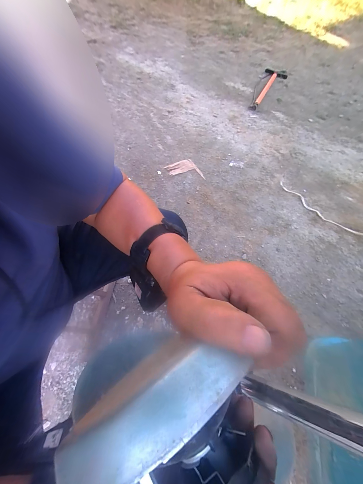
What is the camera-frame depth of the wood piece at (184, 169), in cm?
109.1
